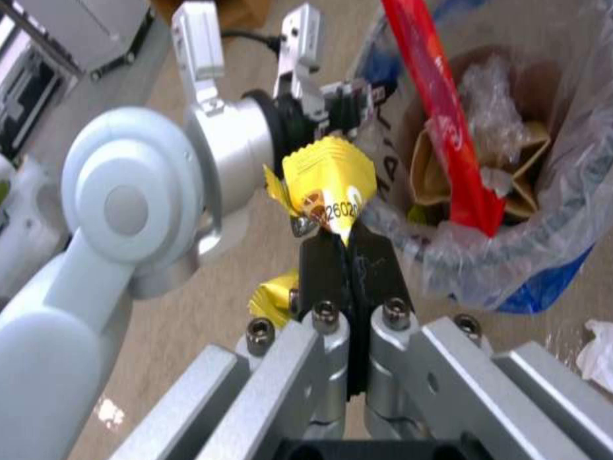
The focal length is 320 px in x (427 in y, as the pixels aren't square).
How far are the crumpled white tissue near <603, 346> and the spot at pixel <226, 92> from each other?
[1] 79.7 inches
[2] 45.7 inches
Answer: 2
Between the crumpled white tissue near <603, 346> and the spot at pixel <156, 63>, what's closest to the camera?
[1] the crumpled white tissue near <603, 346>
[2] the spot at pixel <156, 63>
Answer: 1
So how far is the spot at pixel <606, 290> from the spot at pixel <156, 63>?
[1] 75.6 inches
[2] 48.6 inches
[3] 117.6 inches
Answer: 1
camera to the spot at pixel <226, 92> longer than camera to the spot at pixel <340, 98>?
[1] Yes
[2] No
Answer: 1
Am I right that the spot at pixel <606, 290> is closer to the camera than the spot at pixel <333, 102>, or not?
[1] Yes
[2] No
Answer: 2
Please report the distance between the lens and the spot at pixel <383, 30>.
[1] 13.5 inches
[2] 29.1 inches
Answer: 1
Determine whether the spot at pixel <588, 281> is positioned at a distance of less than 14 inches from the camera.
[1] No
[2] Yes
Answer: 1
